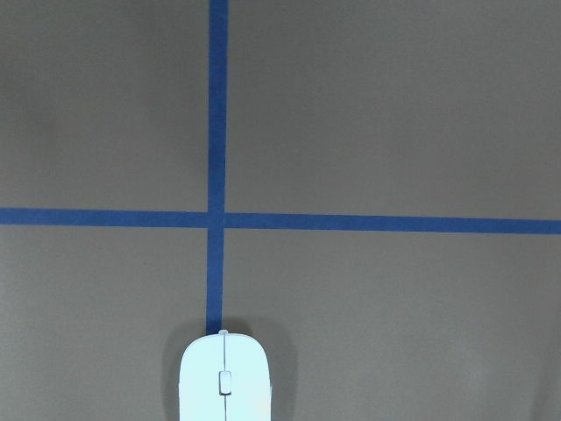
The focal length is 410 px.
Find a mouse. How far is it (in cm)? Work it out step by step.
Position in the image: (224, 381)
Opposite edges: (180, 375), (269, 375)
Size in pixels = 269 - 180 = 89 px
Real size ~ 5.5 cm
Distance from the camera = focal length * real size / size in pixels = 410 * 5.5 / 89 = 25.3 cm
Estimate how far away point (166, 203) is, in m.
0.237
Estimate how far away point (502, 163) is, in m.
0.257
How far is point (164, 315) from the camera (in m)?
0.255
